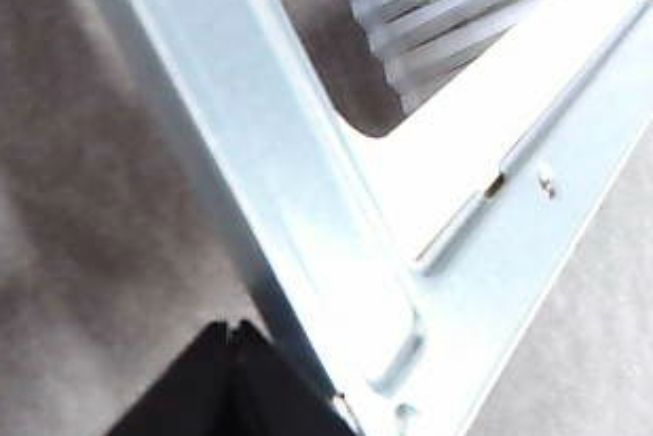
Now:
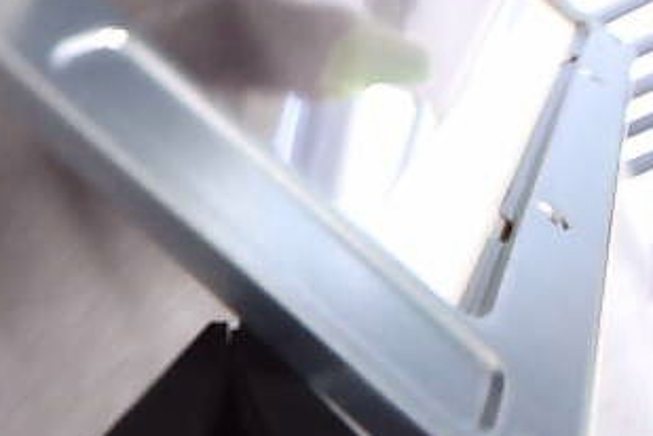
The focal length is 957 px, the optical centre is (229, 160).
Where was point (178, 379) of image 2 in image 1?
on the gripper
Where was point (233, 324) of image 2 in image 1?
on the gripper
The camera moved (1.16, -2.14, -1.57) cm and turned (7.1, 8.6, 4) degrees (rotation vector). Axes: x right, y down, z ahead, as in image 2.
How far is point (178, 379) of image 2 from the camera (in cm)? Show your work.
Same point in image 1: it moves with the camera, so can't triangulate
Estimated depth ~ 11.0 cm
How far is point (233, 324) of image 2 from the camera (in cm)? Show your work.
Same point in image 1: it moves with the camera, so can't triangulate
Estimated depth ~ 13.2 cm
